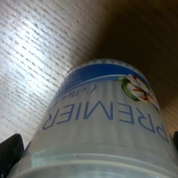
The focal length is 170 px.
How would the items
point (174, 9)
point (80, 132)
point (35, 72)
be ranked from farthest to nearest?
1. point (35, 72)
2. point (174, 9)
3. point (80, 132)

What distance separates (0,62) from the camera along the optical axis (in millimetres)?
129

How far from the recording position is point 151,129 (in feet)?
0.22

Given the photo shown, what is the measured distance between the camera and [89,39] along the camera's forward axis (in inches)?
4.43

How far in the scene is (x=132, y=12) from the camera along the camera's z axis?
0.10 metres

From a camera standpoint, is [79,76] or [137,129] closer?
[137,129]

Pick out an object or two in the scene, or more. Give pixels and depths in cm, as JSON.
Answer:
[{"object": "white round container", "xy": [102, 123], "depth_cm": 6.3}]

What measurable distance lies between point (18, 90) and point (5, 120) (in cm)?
4.0

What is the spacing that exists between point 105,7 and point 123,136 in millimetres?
78

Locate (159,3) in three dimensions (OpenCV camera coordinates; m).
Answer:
(0.041, -0.049, 0.097)

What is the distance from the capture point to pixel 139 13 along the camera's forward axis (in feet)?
0.33

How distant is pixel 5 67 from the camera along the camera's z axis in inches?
5.14

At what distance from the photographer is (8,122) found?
0.16 m

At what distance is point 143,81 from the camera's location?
0.10 m

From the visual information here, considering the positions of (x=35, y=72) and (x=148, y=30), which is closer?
(x=148, y=30)

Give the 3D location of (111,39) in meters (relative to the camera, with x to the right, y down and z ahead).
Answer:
(0.015, -0.032, 0.111)

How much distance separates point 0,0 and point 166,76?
119 mm

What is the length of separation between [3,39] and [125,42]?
0.08m
